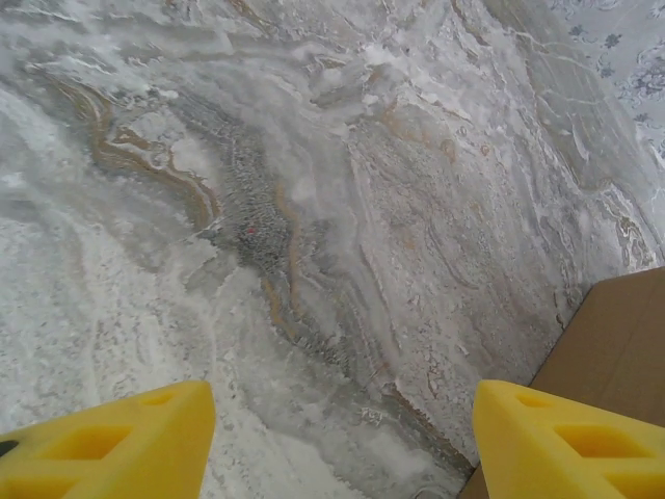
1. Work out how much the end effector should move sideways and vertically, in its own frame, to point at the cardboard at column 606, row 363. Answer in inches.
6 right, 3 down
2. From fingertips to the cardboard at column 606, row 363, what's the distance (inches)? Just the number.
7
